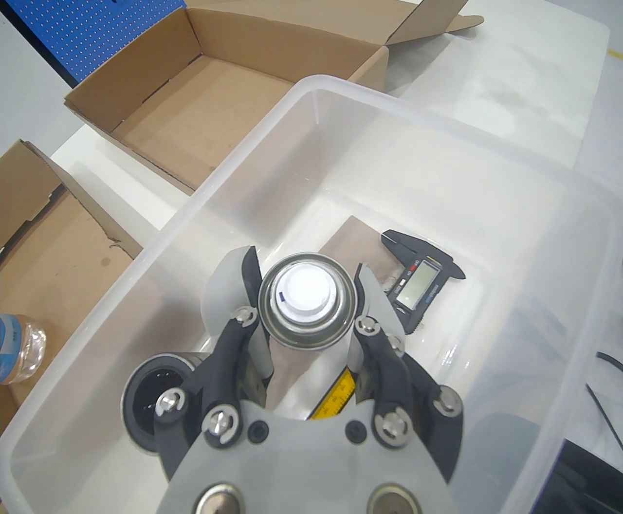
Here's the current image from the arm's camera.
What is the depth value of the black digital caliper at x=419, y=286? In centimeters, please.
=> 17.5 cm
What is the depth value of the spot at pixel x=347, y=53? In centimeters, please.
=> 22.8 cm
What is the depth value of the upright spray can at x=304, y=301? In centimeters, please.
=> 10.5 cm
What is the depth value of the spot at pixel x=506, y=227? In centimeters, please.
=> 15.2 cm
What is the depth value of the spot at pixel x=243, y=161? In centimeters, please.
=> 13.5 cm
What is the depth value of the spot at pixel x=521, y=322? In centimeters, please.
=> 17.1 cm
